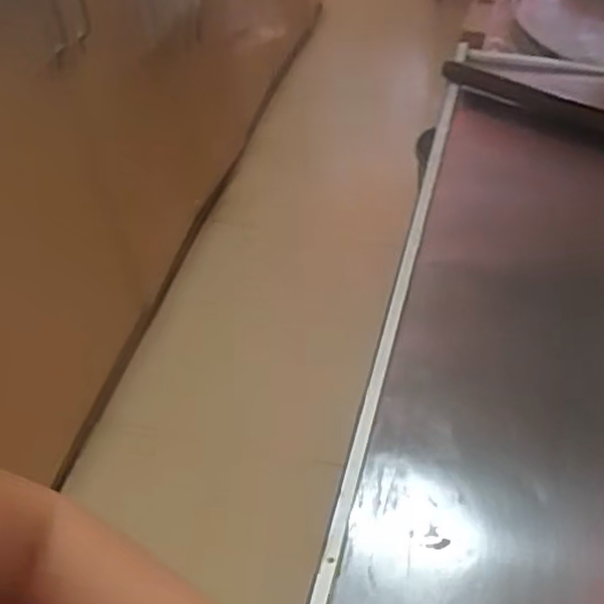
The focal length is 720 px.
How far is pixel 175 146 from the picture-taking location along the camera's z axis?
6.572 ft

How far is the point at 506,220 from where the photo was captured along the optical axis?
3.712 ft

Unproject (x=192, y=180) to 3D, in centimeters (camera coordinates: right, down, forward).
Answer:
(-29.1, -31.1, 205.0)

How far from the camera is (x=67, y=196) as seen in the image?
7.059 ft

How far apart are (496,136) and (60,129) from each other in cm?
130.5

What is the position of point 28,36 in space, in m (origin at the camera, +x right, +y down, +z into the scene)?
(-0.483, -0.457, 1.403)

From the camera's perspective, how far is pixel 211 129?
6.405ft

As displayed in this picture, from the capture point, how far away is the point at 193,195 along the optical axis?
206.7cm

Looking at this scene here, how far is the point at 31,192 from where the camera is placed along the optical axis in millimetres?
2155

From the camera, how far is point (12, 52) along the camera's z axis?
4.708 ft

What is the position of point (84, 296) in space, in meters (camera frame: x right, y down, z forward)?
(-0.649, 0.004, 2.234)

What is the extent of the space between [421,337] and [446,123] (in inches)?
16.35

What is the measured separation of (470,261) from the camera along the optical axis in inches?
40.14

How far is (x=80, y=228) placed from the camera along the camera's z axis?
218.3 centimetres
